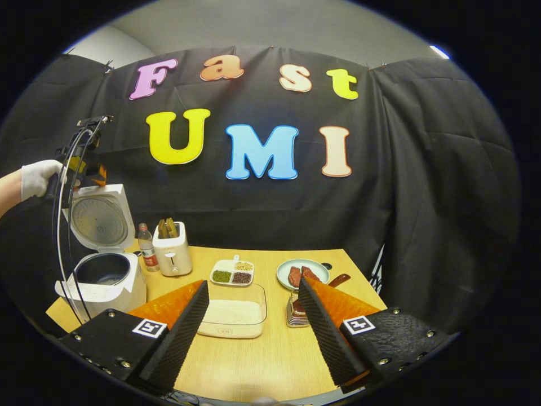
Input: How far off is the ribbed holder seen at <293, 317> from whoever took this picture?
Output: around 37.2cm
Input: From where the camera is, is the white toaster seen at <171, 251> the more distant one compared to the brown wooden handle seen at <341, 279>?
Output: yep
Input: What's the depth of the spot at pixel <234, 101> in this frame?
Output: around 73.2cm
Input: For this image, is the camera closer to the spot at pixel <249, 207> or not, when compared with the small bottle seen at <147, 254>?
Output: nope
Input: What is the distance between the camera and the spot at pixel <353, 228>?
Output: around 91.5cm
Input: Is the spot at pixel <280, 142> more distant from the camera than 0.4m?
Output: yep
